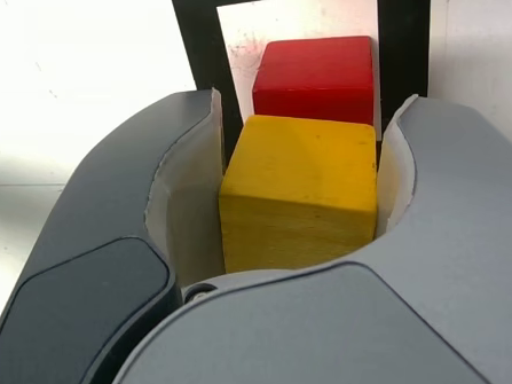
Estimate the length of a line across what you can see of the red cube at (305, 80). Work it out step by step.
True size ≈ 4.0 cm
Endpoints: (254, 80), (375, 80)
Size in the image = 375 - 254 = 121 px
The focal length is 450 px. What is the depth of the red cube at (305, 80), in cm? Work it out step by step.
Distance = focal length * true size / size in the image = 450 * 4.0 / 121 = 14.9 cm
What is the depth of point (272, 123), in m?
0.132
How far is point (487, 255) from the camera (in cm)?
6.2
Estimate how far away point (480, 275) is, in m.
0.060
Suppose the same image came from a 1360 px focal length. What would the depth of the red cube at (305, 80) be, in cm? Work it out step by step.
Distance = focal length * true size / size in the image = 1360 * 4.0 / 121 = 45.0 cm
